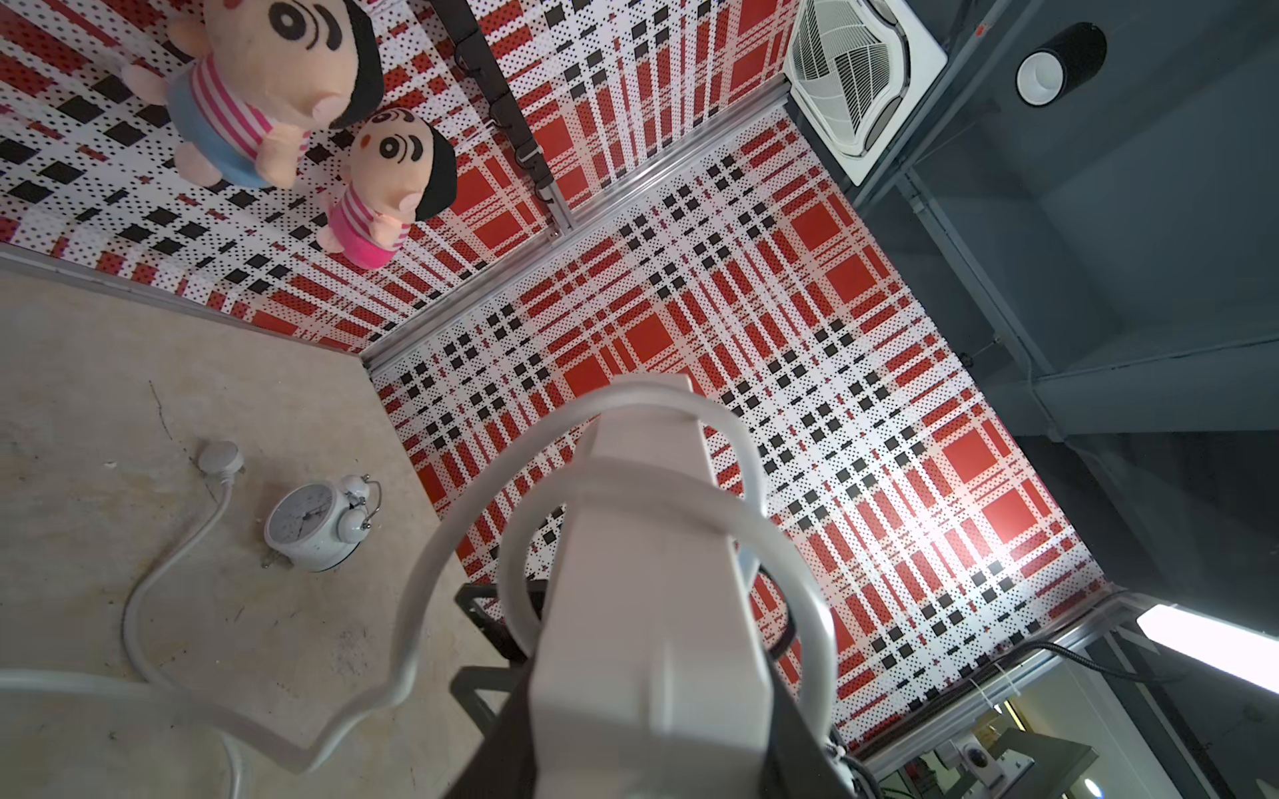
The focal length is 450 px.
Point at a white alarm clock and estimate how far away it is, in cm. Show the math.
Location: (317, 523)
Edges: (297, 489), (357, 545)
Apparent span = sqrt((357 - 297)^2 + (545 - 489)^2) = 82 px
Actual span: about 9.0 cm
Depth = focal length * actual span / apparent span = 450 * 9.0 / 82 = 49.4 cm
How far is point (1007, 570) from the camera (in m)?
0.771
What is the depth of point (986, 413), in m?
0.796
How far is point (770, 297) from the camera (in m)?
0.850
